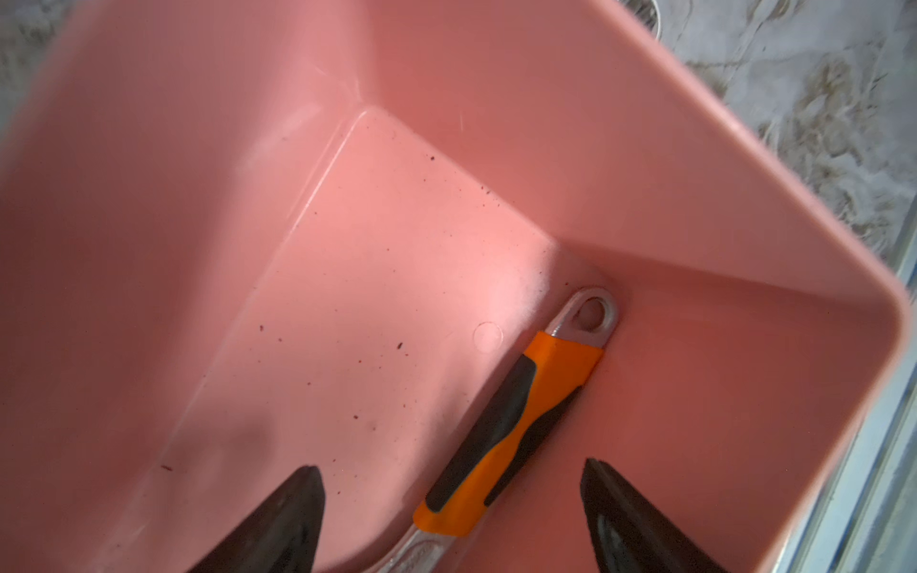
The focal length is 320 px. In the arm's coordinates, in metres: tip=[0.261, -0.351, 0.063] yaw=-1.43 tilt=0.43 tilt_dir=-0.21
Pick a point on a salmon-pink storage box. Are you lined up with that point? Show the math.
Salmon-pink storage box: pixel (313, 196)
Where the gripper would land: (437, 412)
Offset right in the image ≈ -0.048 m
Offset up in the image ≈ 0.085 m
Image right, in the arm's axes = (cos(yaw), sin(yaw)) = (cos(-1.43), sin(-1.43)) = (0.140, -0.990)
Image up, in the arm's axes = (-sin(yaw), cos(yaw)) = (0.990, 0.140)
Move = offset right × image right + offset up × image up = -0.048 × (0.140, -0.990) + 0.085 × (0.990, 0.140) = (0.077, 0.059) m
Target = tip + move = (0.261, -0.351) + (0.077, 0.059) = (0.338, -0.292) m
Length of the move = √(0.077² + 0.059²) = 0.097 m
Lined up (within 0.02 m)? 0.097 ≥ 0.02, so no
